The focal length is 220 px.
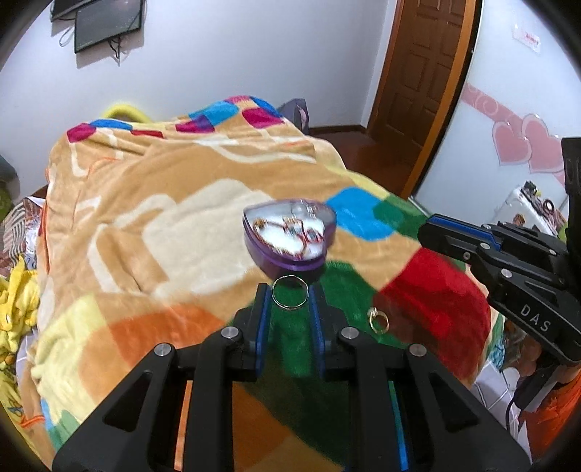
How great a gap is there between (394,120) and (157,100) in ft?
6.110

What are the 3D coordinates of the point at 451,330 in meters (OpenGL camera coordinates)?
(0.171, -0.100, -0.176)

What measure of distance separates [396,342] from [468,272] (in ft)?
0.593

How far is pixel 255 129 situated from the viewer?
2.028 feet

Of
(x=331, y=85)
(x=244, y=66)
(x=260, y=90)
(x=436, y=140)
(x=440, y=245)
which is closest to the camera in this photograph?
(x=440, y=245)

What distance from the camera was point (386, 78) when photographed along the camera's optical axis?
150.2 cm

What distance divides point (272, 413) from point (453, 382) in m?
0.123

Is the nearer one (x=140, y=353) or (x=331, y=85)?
(x=140, y=353)

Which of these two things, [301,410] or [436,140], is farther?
[436,140]

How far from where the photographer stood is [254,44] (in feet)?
3.274

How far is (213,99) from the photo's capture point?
46.04 inches

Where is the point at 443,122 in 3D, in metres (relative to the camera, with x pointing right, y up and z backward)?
(0.745, 0.552, -0.795)

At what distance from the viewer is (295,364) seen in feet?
0.503

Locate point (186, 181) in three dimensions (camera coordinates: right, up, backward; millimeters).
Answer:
(-145, 76, -282)

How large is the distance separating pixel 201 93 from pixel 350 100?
51.94 inches

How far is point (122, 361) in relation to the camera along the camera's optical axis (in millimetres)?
107

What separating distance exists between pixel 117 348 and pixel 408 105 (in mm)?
2115

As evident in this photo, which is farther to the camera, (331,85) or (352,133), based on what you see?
(352,133)

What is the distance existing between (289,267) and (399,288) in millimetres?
118

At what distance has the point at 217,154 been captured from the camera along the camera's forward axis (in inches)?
13.04

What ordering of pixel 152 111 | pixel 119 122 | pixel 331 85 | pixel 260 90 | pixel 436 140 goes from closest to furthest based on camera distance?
pixel 119 122 → pixel 436 140 → pixel 152 111 → pixel 260 90 → pixel 331 85

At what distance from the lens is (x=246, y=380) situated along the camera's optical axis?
0.069 meters

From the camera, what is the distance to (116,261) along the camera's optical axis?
0.192 metres
